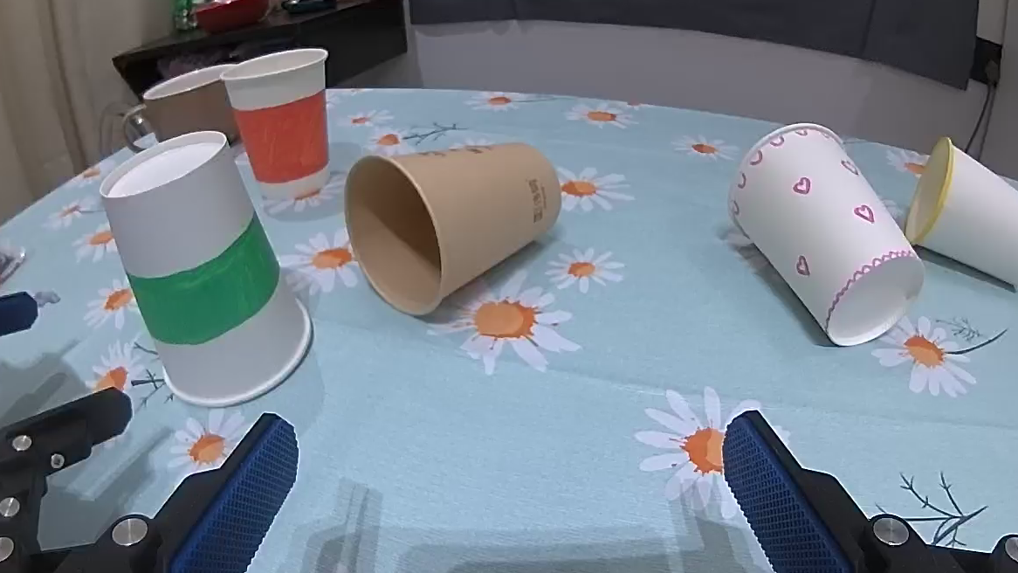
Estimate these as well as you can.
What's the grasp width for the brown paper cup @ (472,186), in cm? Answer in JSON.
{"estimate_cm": 5.8}
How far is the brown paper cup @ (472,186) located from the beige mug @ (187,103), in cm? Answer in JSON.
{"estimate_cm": 33.2}
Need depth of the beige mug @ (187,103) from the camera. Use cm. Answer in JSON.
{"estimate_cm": 39.3}
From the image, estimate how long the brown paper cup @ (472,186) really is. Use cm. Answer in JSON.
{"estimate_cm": 10.0}
